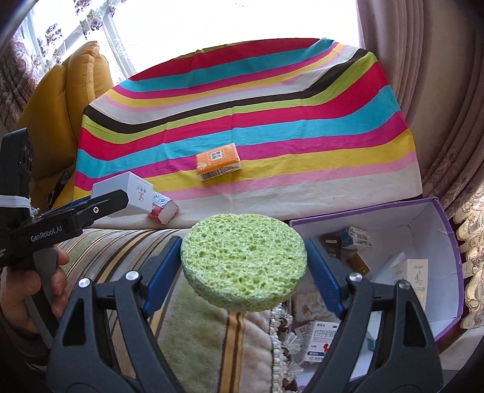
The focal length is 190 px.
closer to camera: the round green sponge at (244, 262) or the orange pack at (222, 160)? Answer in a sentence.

Between the round green sponge at (244, 262) and the orange pack at (222, 160), the one closer to the camera is the round green sponge.

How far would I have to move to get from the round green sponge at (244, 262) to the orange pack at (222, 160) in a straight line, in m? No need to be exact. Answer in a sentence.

From the round green sponge at (244, 262) to the orange pack at (222, 160) it is 0.23 meters.

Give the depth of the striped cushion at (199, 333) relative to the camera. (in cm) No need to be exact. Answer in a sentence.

The distance from the camera to the striped cushion at (199, 333) is 11 centimeters.

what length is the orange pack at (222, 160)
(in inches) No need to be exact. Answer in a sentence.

At its longest, the orange pack at (222, 160) measures roughly 3 inches.

